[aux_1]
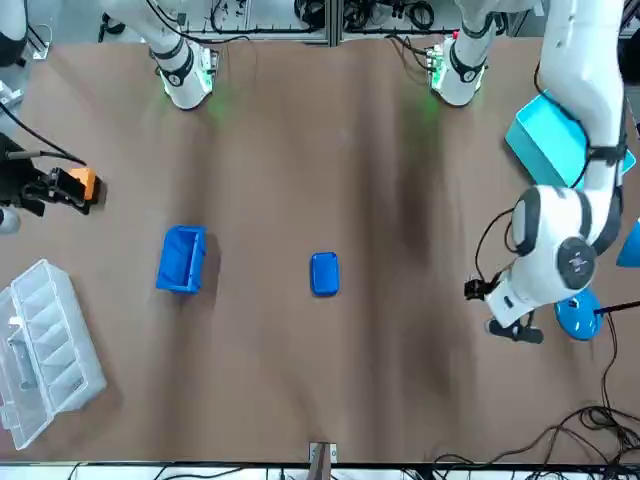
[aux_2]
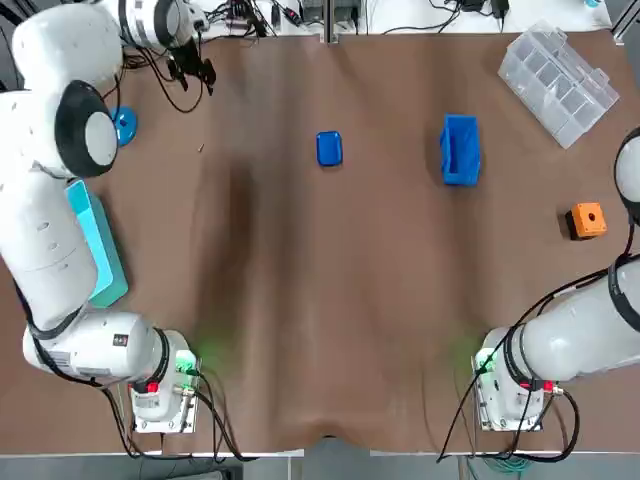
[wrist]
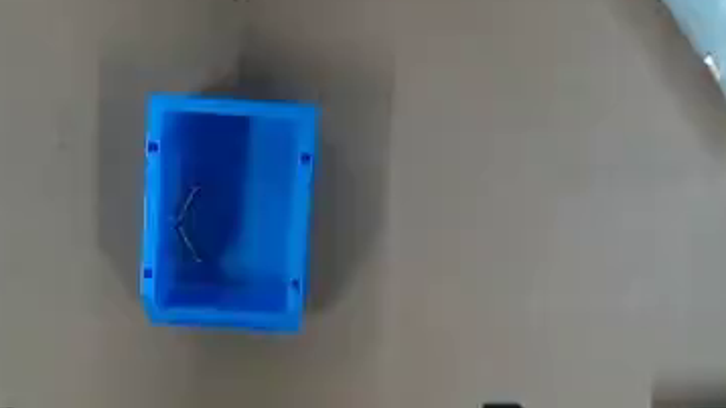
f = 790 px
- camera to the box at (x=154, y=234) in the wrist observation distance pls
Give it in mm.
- Approx. 536 mm.
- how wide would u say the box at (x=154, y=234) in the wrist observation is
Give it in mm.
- Approx. 114 mm.
